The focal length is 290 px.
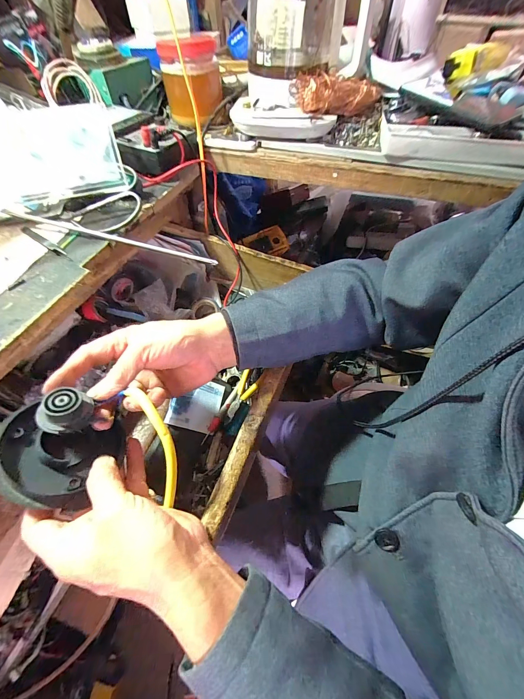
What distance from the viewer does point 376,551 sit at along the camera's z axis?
11.33 inches

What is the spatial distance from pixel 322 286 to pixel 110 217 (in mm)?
298

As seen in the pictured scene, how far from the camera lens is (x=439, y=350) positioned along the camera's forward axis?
10.21 inches

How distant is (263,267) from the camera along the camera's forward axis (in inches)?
19.54

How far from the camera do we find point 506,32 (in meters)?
1.749

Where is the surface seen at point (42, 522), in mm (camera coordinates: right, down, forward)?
(-167, 131, 223)

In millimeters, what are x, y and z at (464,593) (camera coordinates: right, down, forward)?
(141, 170, 204)

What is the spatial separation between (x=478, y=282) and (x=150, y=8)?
75.1 cm

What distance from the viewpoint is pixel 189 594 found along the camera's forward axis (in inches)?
7.45

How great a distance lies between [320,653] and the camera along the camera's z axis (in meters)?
0.209

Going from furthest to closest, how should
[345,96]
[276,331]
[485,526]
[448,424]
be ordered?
1. [345,96]
2. [276,331]
3. [448,424]
4. [485,526]

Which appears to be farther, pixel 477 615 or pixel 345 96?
pixel 345 96

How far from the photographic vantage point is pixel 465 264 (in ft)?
0.851

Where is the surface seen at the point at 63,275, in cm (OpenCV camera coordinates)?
(-21.8, -8.1, 32.1)

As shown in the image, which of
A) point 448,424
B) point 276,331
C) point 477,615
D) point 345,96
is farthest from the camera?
point 345,96

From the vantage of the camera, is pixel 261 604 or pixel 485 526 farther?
pixel 261 604

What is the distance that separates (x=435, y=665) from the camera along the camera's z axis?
0.257 m

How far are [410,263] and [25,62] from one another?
664 millimetres

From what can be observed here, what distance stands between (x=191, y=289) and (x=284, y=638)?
46.2 centimetres

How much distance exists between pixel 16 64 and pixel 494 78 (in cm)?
74.6

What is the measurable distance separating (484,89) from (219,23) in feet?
2.472

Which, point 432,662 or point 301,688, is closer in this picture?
point 301,688

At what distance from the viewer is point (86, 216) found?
385 mm
